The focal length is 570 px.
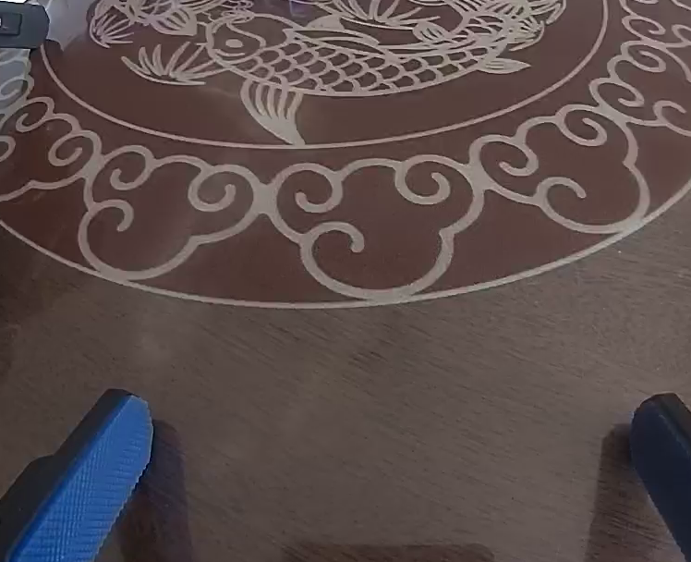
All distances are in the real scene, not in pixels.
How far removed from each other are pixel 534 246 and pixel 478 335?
29 mm

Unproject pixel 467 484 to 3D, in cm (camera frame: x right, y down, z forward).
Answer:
(2.3, 4.0, 10.4)

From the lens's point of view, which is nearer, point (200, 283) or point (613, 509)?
point (613, 509)

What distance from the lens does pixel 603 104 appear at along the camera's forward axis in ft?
0.516

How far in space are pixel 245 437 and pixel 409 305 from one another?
4.6 cm

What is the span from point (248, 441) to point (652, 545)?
0.085 m

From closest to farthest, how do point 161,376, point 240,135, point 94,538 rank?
point 94,538
point 161,376
point 240,135

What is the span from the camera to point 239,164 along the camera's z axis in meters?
0.152

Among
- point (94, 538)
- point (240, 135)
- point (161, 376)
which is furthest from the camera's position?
point (240, 135)

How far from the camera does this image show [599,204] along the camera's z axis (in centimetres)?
13.7

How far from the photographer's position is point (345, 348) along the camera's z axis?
122 mm

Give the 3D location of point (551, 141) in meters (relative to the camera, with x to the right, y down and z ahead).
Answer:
(0.058, -0.039, 0.150)

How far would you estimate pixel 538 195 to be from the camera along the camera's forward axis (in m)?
0.140

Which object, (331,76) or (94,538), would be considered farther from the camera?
(331,76)

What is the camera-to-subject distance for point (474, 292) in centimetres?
12.7

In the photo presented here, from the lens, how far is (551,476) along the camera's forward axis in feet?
0.339

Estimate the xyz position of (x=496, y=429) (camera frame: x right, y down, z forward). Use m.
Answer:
(0.030, 0.031, 0.110)

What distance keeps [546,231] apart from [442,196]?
2.8 centimetres

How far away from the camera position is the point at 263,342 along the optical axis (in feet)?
0.406

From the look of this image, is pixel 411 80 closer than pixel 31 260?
No

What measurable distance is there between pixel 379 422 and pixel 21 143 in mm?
148

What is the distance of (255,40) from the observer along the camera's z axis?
0.603 feet

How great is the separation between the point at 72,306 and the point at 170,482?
53 millimetres
